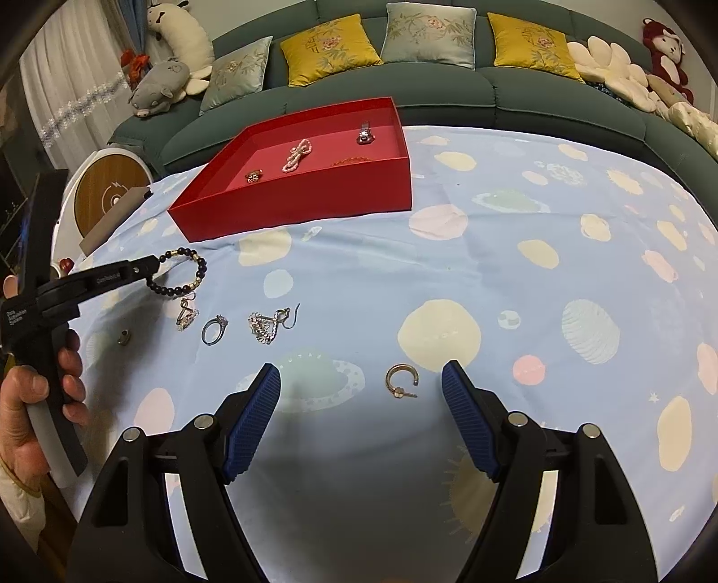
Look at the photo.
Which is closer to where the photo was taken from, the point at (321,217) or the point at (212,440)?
The point at (212,440).
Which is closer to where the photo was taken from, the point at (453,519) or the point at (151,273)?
The point at (453,519).
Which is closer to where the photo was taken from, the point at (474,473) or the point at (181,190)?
The point at (474,473).
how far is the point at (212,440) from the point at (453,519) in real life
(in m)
0.110 meters.
